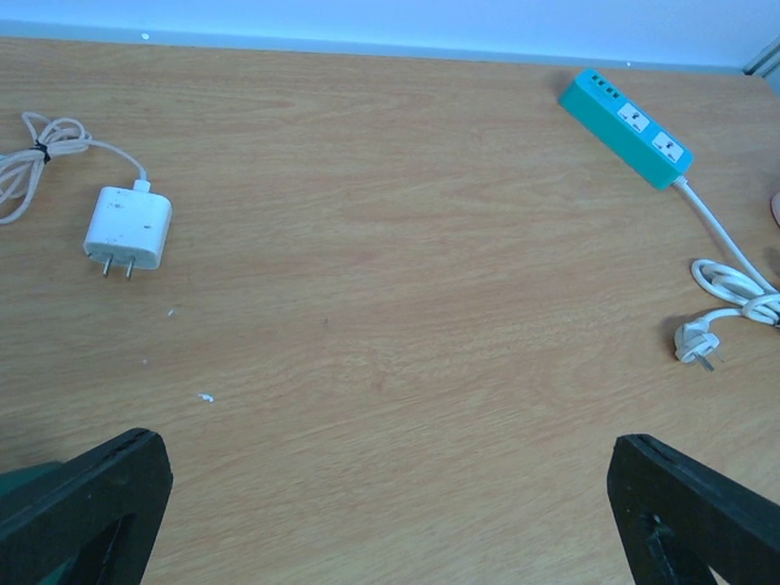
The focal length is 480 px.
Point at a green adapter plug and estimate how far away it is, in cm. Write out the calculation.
Pixel: (635, 137)
Edge pixels: (572, 81), (679, 175)
Size in pixels = √((679 - 572)² + (175 - 81)²) = 142 px
Physical size ≈ 15.4 cm
Depth = focal length · physical size / size in pixels = 480 · 15.4 / 142 = 52.1 cm
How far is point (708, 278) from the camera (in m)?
0.484
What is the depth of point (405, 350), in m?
0.344
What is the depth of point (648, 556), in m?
0.081
